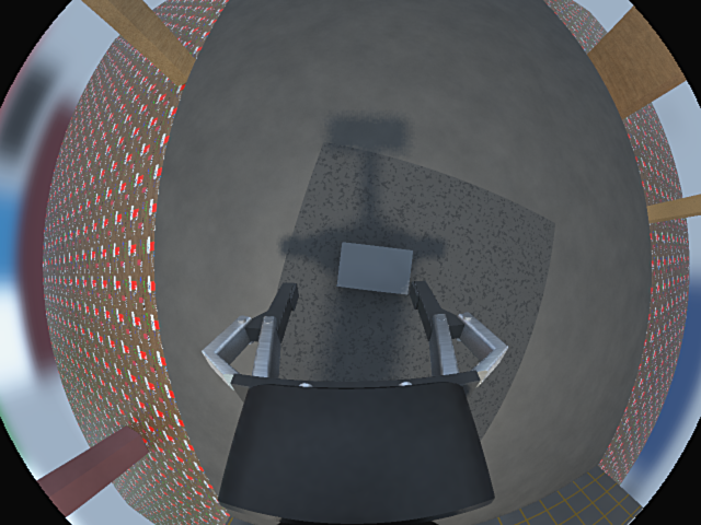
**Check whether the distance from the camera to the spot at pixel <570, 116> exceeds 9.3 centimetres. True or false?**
True.

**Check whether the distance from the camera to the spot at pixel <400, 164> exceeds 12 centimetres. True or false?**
True.

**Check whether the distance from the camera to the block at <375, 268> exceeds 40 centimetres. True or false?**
False.

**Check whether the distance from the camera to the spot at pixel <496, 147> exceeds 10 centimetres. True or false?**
True.

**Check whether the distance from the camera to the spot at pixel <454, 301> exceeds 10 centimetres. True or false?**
True.

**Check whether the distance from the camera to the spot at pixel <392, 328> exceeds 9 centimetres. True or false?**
True.

